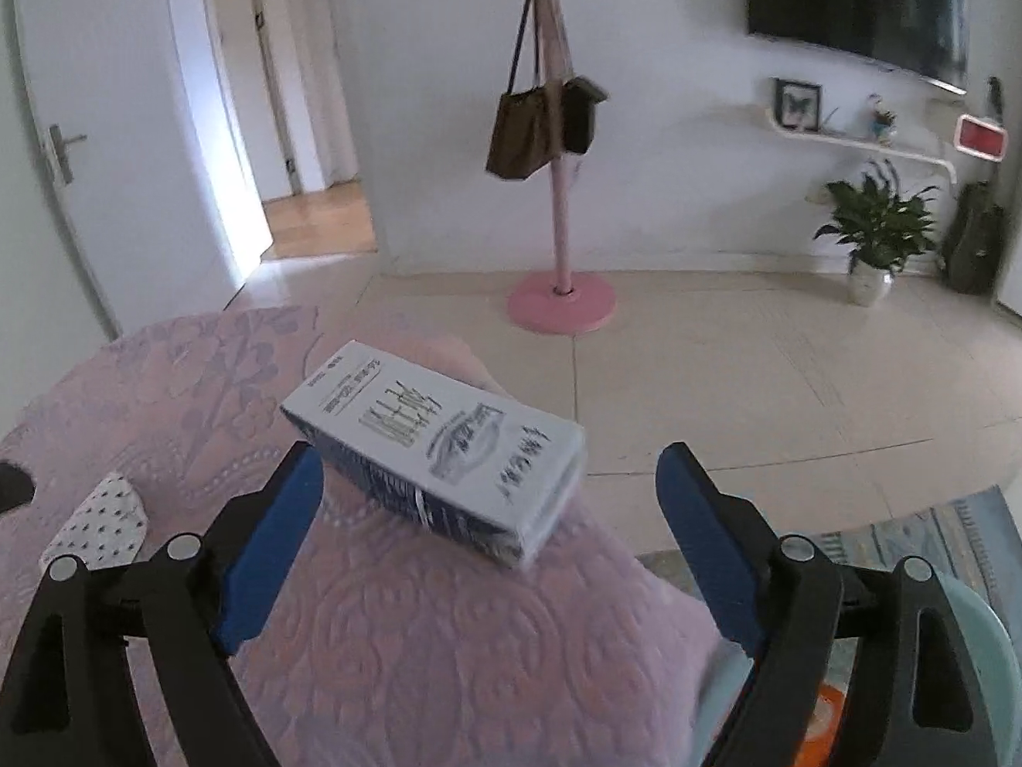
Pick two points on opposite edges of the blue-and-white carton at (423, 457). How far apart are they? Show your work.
Real span ≈ 6.2 cm
Edge pixels: (398, 513), (459, 382)
Apparent span = √((459 − 398)² + (513 − 382)²) = 145 px
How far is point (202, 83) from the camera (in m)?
1.635
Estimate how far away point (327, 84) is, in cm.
274.8
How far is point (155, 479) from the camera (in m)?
0.223
